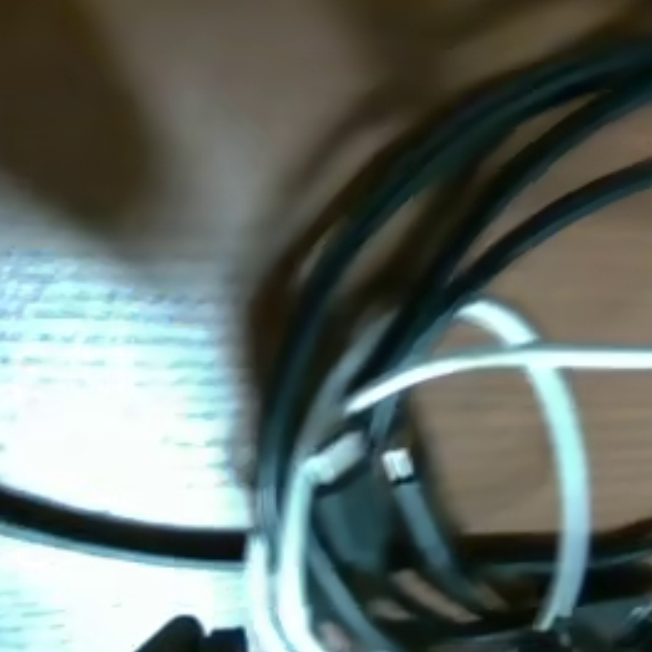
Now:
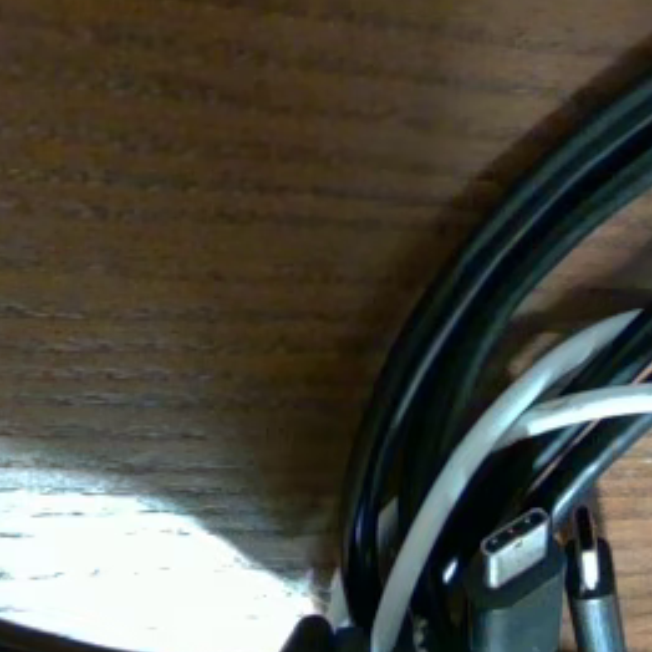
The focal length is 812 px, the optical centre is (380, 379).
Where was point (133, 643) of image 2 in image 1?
[100, 505]
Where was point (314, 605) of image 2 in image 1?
[237, 475]
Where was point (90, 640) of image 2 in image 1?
[69, 502]
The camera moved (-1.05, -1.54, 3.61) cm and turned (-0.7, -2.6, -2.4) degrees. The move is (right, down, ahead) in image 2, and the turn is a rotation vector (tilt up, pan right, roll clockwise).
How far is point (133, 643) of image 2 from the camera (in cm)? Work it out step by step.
Match in image 1: (100, 505)
Lens distortion: small
Without the rotation = (100, 505) rotated by (0.7, 2.6, 2.4) degrees = (136, 482)
Shift in y = 482 - 643 = -161 px
Pixels from centre = 482 - 379 = 103 px
Depth = (focal length · move down - pixels from centre · move ahead) / shift = (812 · (-1.54) - 103 · 3.61) / (-161) = (-1250.48 - 371.83) / (-161) = -1622.31 / (-161) = 10.1 cm
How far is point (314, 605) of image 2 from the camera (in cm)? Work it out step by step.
Match in image 1: (237, 475)
Lens distortion: small
Without the rotation = (237, 475) rotated by (0.7, 2.6, 2.4) degrees = (271, 459)
Shift in y = 459 - 605 = -146 px
Pixels from centre = 459 - 379 = 80 px
Depth = (focal length · move down - pixels from centre · move ahead) / shift = (812 · (-1.54) - 80 · 3.61) / (-146) = (-1250.48 - 288.8) / (-146) = -1539.28 / (-146) = 10.5 cm
